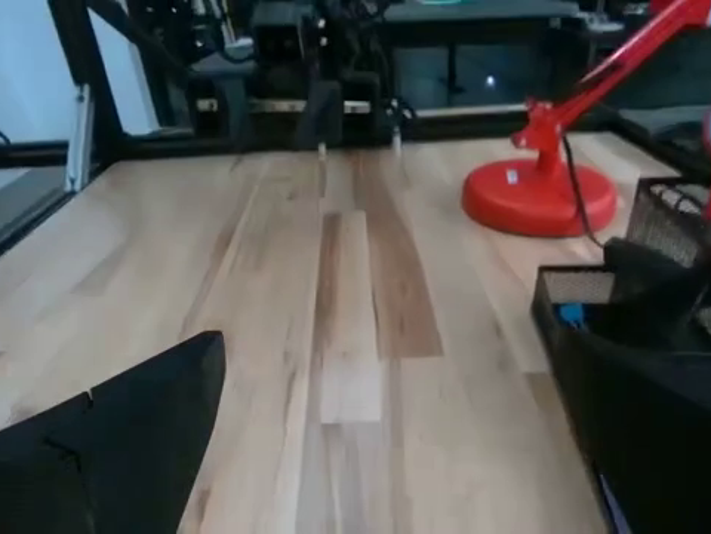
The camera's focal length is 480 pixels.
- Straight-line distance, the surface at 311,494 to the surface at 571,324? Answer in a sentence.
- The real-world distance between the surface at 311,494 and the surface at 571,324 is approximately 198 mm.
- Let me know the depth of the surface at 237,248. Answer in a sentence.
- The surface at 237,248 appears at a camera distance of 447 mm.
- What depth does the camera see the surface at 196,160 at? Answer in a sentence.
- The surface at 196,160 has a depth from the camera of 665 mm.
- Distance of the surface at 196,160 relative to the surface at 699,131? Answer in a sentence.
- The Euclidean distance from the surface at 699,131 to the surface at 196,160 measures 662 mm.
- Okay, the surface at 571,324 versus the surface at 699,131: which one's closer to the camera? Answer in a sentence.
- Comparing how far the surface at 571,324 and the surface at 699,131 are from the camera, the nearer is the surface at 571,324.
